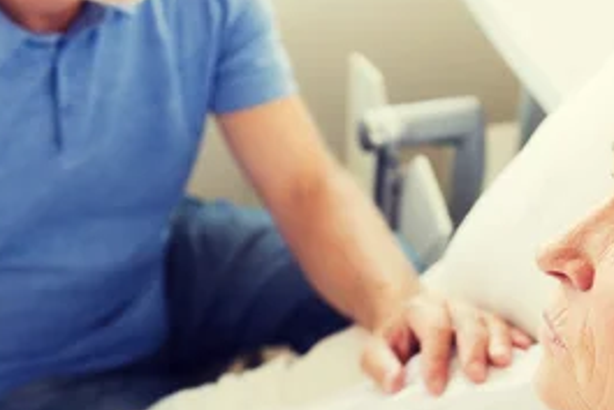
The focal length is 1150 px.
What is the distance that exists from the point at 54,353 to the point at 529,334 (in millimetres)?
615

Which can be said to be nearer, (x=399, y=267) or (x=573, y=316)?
(x=573, y=316)

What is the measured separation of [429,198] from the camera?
1.45 metres

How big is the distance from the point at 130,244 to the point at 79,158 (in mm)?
151

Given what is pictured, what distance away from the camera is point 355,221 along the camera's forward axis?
4.24 feet

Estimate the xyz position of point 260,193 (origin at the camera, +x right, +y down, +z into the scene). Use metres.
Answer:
(-0.05, -0.01, 1.36)

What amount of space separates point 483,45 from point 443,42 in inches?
2.7

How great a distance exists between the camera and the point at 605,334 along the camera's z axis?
0.73 metres

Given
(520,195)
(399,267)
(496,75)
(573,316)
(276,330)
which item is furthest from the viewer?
(496,75)

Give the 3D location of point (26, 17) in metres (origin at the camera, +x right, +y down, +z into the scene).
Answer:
(-0.28, -0.19, 1.16)

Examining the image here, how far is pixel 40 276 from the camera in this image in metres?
1.29

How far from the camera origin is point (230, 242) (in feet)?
4.98

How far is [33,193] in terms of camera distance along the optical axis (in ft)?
3.99

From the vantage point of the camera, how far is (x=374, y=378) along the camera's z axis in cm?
110

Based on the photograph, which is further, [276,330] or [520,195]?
[276,330]

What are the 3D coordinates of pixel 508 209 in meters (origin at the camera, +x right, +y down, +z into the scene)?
(0.18, 0.00, 1.04)

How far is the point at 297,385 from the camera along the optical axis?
1197 mm

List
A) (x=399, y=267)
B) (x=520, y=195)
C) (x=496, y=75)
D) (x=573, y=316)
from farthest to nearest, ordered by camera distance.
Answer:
1. (x=496, y=75)
2. (x=399, y=267)
3. (x=520, y=195)
4. (x=573, y=316)

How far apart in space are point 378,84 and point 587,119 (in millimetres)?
564

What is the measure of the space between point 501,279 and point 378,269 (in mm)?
211

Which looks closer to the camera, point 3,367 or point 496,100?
point 3,367

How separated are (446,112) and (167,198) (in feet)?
1.19

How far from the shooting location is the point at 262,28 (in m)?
1.30
